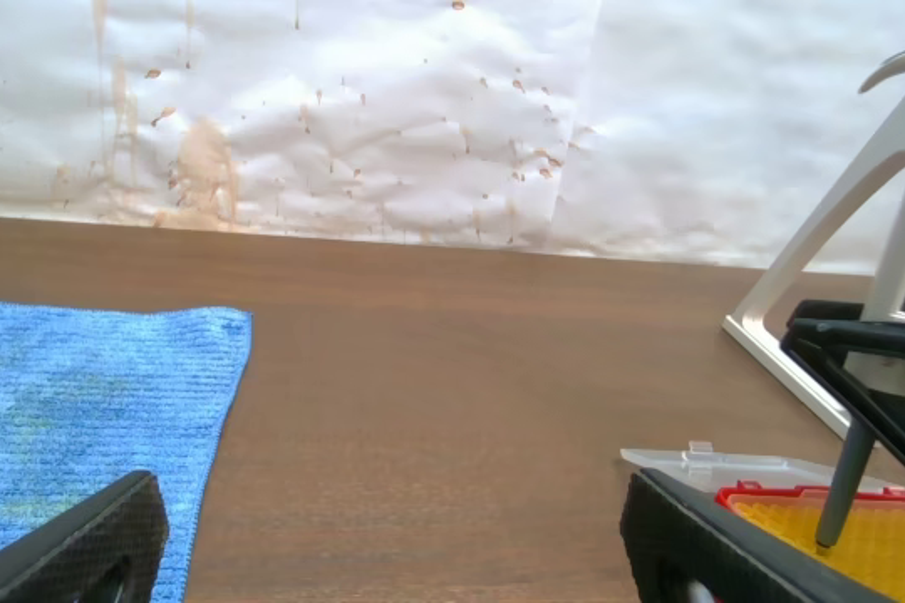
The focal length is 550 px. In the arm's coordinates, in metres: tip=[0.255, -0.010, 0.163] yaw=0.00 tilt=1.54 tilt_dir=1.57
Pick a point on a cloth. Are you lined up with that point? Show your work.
Cloth: at (25, 401)
Spot straight below the gripper: below the image
Gap right in the image ≈ -0.218 m
Gap up in the image ≈ 0.187 m
Image right, in the arm's axes = (cos(yaw), sin(yaw)) = (cos(0.00), sin(0.00)) = (1.000, 0.000)
Image up, in the arm's axes = (-sin(yaw), cos(yaw)) = (0.000, 1.000)
Move = gap right × image right + gap up × image up = -0.218 × (1.000, 0.000) + 0.187 × (0.000, 1.000) = (-0.218, 0.187) m
New position = tip + move = (0.255, -0.010) + (-0.218, 0.187) = (0.037, 0.177) m
Distance to move = √((-0.218)² + 0.187²) = 0.287 m
Lined up (within 0.02 m)? 0.287 ≥ 0.02, so no
